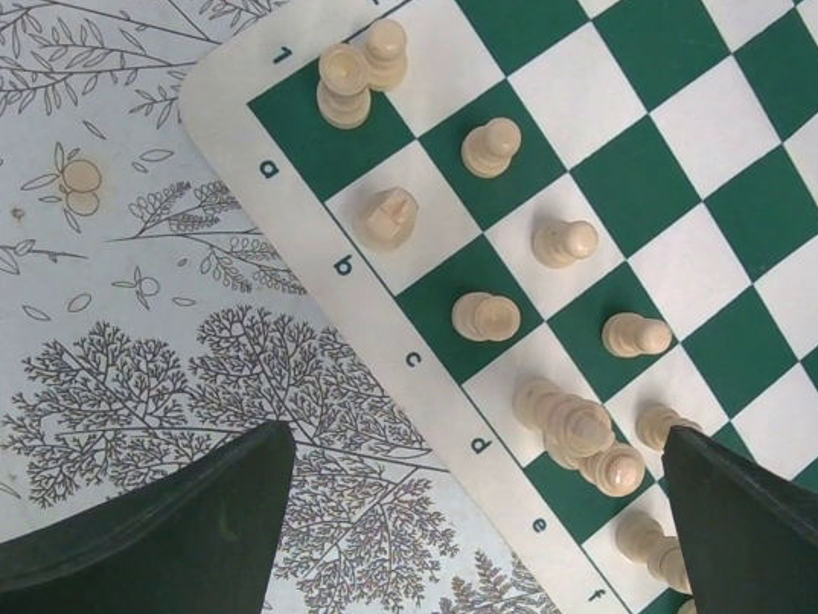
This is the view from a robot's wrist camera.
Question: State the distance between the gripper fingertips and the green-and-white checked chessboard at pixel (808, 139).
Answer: 19 cm

